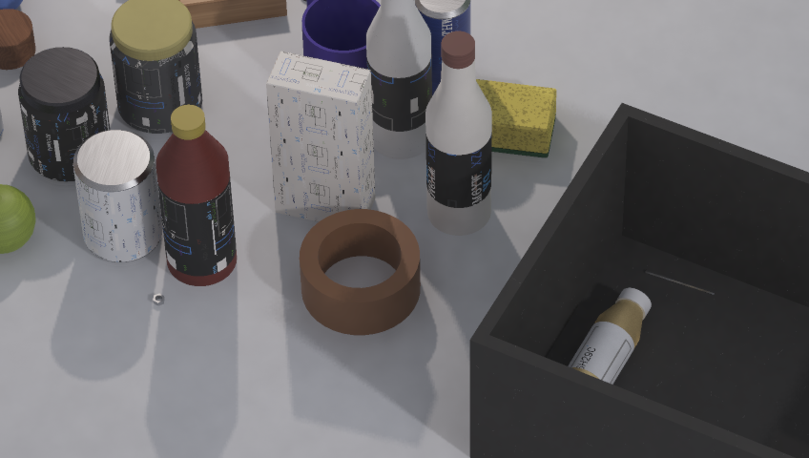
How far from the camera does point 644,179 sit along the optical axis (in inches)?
120.47

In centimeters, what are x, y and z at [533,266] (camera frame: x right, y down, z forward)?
(11.1, 3.2, 290.2)

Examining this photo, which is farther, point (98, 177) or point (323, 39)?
point (323, 39)

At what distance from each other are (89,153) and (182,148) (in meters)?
0.122

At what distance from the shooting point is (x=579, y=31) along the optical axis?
330.3cm

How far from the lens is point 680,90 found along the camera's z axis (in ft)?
10.671

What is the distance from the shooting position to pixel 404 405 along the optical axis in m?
3.018

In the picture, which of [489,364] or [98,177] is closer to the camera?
[489,364]

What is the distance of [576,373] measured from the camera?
282.5cm

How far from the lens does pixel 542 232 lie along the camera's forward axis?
9.589ft

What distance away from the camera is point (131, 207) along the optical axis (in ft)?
10.061

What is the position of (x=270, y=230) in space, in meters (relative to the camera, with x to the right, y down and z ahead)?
(-0.125, 0.001, 3.150)

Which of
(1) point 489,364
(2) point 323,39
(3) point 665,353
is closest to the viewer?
(1) point 489,364

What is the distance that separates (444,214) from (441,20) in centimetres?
18.1

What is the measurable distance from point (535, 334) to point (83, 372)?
41.2cm

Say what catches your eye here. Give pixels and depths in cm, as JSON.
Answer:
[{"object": "sponge", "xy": [520, 117], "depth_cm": 317.9}]

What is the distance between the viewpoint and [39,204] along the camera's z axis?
10.413 ft

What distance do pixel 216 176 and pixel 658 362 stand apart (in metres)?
0.431
